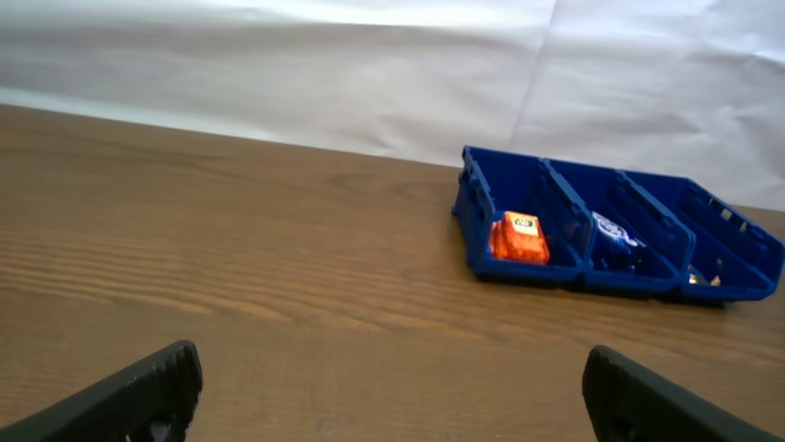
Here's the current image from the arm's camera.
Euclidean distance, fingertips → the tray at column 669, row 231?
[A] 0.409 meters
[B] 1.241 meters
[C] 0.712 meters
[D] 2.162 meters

[A]

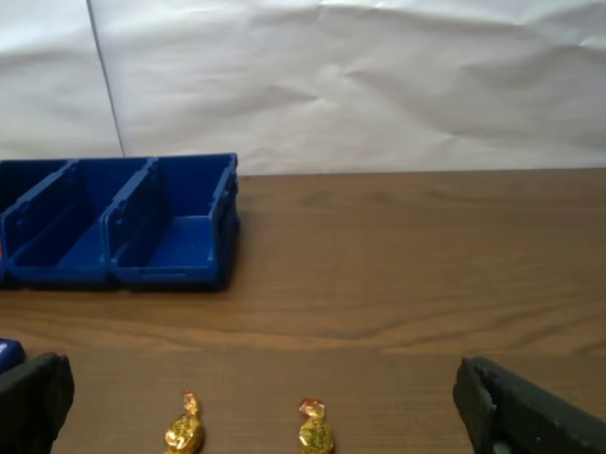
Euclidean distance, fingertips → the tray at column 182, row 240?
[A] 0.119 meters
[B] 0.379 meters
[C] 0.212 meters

[B]

